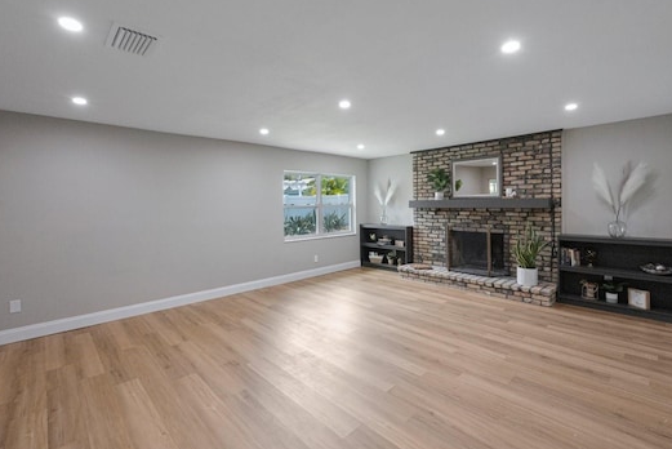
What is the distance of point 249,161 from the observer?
17.0 feet

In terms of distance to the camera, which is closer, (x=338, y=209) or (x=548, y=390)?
(x=548, y=390)

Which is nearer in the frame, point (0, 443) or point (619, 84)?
point (0, 443)

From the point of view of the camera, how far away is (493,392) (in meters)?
2.34

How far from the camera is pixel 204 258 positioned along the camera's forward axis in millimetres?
4741

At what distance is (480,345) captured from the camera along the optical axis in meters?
3.10

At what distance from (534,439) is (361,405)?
1016 millimetres

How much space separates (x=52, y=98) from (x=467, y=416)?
14.2 ft

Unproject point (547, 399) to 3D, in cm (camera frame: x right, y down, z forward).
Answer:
(145, 119, 225)

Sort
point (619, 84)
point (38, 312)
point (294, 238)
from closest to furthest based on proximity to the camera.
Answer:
point (619, 84) → point (38, 312) → point (294, 238)

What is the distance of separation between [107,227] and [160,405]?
261cm

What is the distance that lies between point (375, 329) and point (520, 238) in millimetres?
2991

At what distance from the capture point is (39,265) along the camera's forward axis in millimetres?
3492

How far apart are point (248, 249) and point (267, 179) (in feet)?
4.01

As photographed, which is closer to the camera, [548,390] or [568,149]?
[548,390]

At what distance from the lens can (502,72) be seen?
7.94 ft

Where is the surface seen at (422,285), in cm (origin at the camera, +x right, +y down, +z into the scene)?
(143, 100, 534)

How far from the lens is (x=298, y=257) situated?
5925 millimetres

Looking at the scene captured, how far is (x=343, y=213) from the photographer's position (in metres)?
6.94

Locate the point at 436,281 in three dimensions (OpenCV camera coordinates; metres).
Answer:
(1.69, 0.95, 5.41)

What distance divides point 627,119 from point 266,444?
5224mm

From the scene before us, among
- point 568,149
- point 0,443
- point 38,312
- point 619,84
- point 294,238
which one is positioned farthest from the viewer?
point 294,238

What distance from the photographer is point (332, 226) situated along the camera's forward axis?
6.68 m
